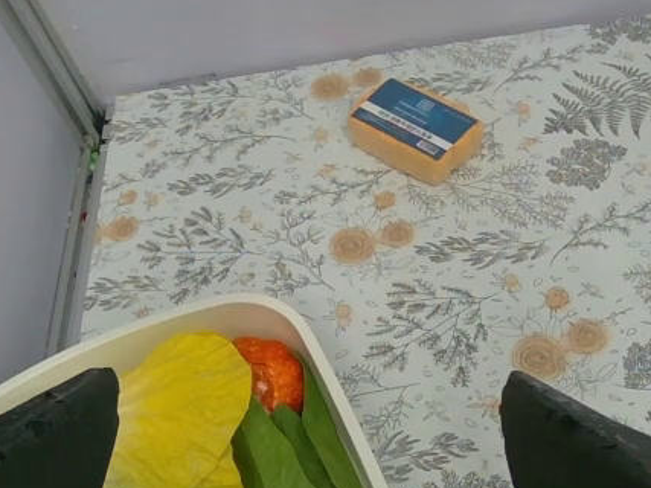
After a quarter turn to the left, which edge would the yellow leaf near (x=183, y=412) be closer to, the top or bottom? bottom
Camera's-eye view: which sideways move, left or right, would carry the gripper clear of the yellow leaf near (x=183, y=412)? right
